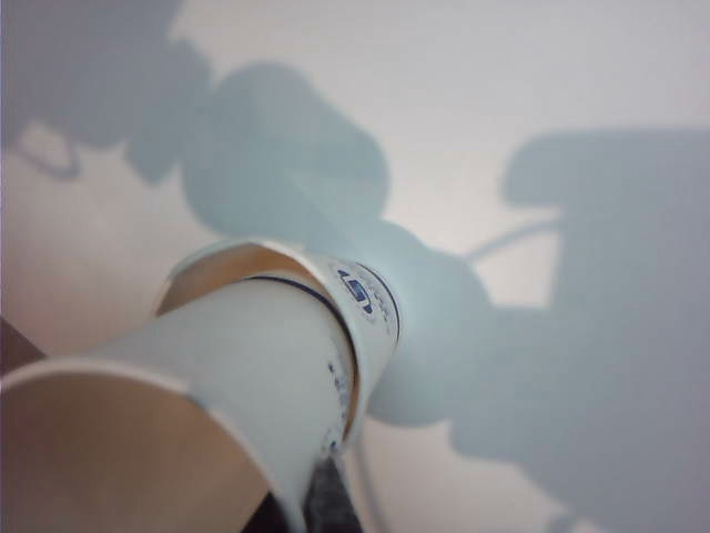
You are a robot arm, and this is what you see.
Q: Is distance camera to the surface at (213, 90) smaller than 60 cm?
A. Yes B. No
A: A. Yes
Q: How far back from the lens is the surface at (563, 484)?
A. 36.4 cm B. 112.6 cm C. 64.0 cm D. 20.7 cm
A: D. 20.7 cm
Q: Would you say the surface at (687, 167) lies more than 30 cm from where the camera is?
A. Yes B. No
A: B. No
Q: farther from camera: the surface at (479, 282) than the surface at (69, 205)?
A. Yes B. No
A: B. No
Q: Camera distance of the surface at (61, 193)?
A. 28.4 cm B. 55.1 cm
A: A. 28.4 cm
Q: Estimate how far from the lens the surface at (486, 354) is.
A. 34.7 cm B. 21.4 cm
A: B. 21.4 cm
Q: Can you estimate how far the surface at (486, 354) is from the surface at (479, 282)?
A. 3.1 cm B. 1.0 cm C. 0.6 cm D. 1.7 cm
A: A. 3.1 cm
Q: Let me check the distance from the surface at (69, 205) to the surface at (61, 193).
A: 0.9 cm
